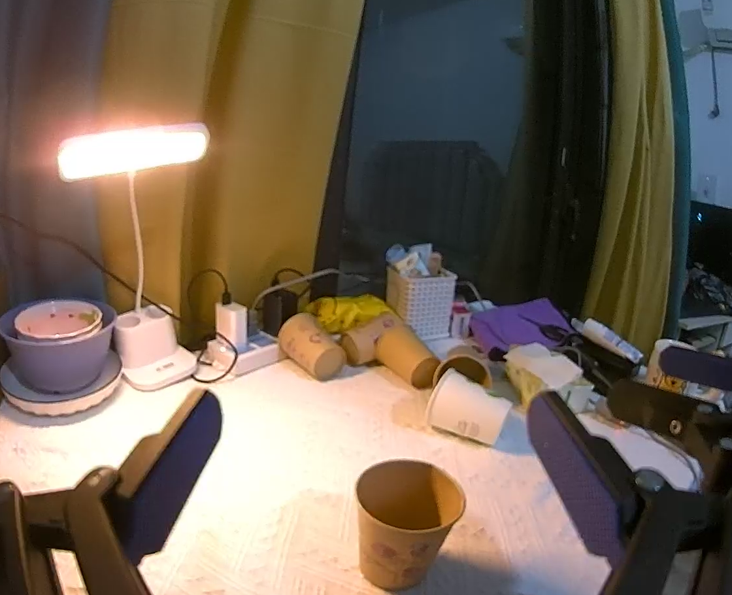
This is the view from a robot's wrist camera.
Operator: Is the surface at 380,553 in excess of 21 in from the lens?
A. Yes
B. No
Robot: B. No
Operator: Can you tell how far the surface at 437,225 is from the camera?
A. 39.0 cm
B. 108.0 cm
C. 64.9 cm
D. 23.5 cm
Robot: B. 108.0 cm
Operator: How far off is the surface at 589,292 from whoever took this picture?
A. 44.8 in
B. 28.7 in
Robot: A. 44.8 in
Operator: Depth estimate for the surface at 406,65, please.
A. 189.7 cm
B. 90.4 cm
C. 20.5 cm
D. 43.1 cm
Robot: B. 90.4 cm
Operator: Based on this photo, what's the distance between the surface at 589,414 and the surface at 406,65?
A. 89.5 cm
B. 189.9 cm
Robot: A. 89.5 cm
